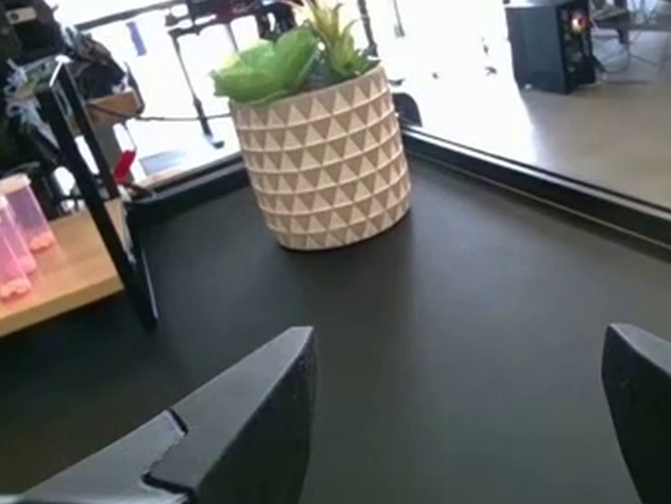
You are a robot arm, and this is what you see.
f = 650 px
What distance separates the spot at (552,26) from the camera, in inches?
121.0 inches
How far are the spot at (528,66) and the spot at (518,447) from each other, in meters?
3.354 meters
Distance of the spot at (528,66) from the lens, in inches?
130.9 inches
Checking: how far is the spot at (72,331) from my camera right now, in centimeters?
53.1 centimeters
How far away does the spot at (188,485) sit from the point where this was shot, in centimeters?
6.2 centimeters
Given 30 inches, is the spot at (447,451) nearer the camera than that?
yes
